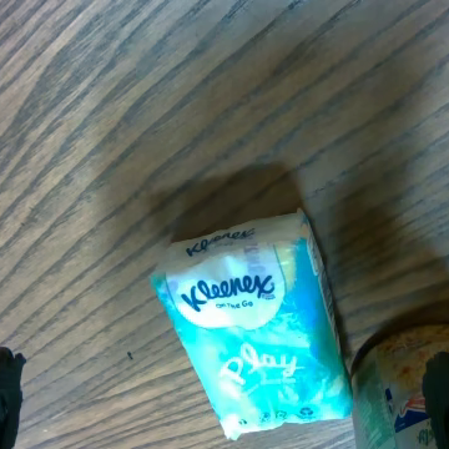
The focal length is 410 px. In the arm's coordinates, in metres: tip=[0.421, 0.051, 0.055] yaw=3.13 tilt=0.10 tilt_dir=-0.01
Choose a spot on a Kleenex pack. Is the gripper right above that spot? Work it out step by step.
Kleenex pack: at (248, 326)
Going straight down, the gripper lands at: (243, 291)
Error right in the image ≈ 0.001 m
Error up in the image ≈ -0.013 m
Image right, in the arm's axes = (cos(yaw), sin(yaw)) = (cos(3.13), sin(3.13)) = (-1.000, 0.012)
Image up, in the arm's axes = (-sin(yaw), cos(yaw)) = (-0.012, -1.000)
Move = error right · image right + error up · image up = 0.001 · (-1.000, 0.012) + (-0.013) · (-0.012, -1.000) = (-0.001, 0.013) m
Target = tip + move = (0.421, 0.051) + (-0.001, 0.013) = (0.420, 0.064) m
Distance to move = √((-0.001)² + 0.013²) = 0.013 m
Lined up (within 0.02 m)? 0.013 < 0.02, so yes
